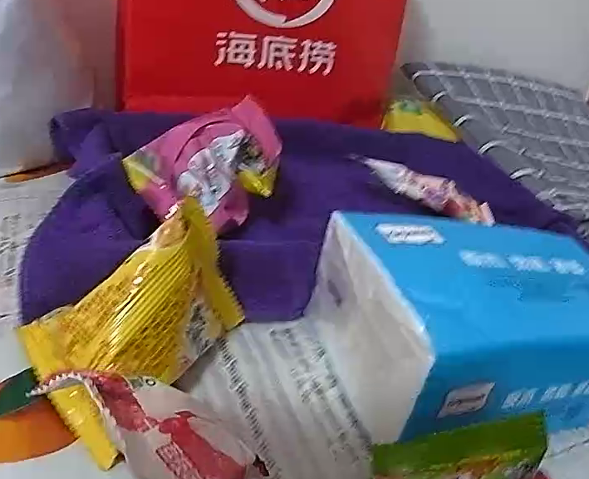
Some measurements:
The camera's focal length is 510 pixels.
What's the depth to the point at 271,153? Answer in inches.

11.6

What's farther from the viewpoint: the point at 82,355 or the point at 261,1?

point at 261,1

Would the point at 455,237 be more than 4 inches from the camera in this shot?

yes

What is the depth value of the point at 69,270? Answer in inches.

7.4

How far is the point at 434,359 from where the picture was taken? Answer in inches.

5.8

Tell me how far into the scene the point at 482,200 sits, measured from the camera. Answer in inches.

16.6

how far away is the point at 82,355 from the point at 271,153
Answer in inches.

6.9

